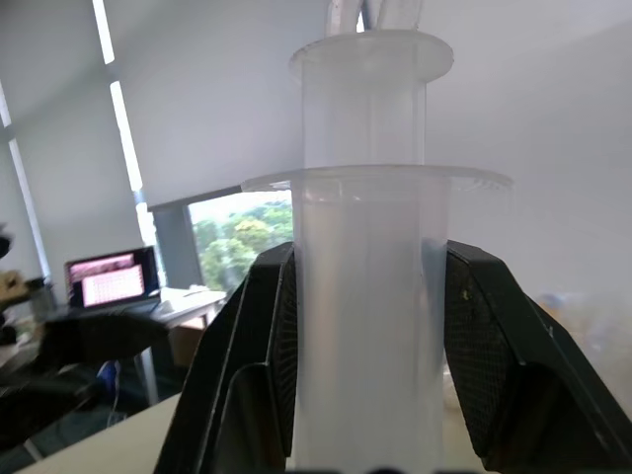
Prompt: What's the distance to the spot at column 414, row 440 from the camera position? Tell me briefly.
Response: The spot at column 414, row 440 has a depth from the camera of 8.9 centimeters.

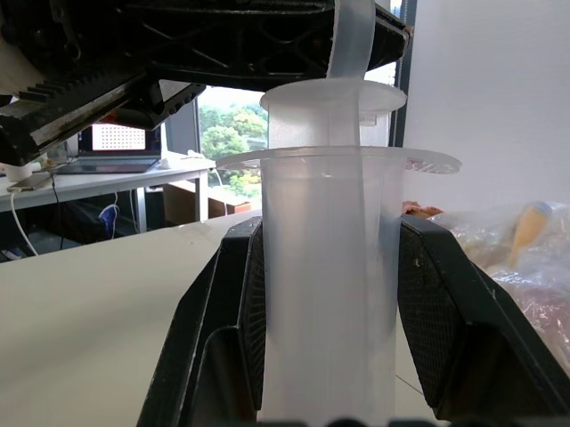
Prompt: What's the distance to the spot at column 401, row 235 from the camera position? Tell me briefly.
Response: The spot at column 401, row 235 has a depth from the camera of 8.7 centimeters.

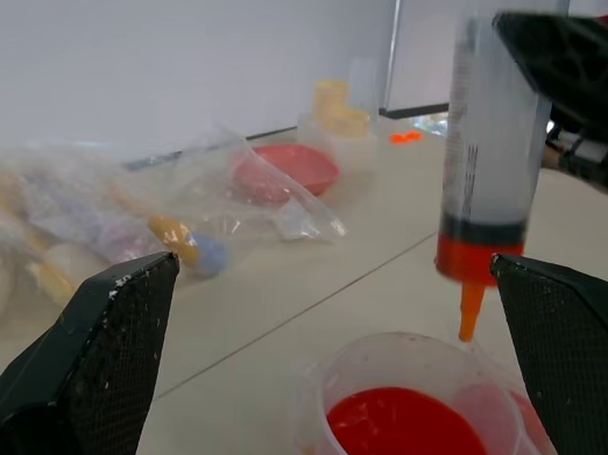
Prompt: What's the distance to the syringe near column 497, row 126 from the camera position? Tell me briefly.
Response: The syringe near column 497, row 126 has a depth from the camera of 17.9 centimeters.

